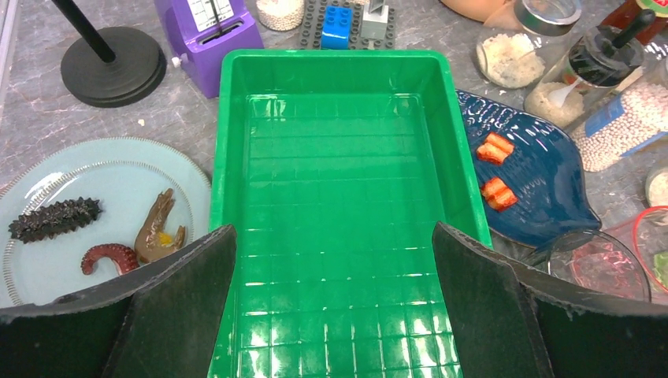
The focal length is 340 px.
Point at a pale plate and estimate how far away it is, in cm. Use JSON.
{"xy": [116, 171], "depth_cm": 35.4}
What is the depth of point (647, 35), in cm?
35.3
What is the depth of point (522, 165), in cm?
39.1
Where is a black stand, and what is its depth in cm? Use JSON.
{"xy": [114, 62], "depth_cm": 39.6}
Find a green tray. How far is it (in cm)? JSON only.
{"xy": [344, 164], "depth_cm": 38.4}
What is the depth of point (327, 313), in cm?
32.3
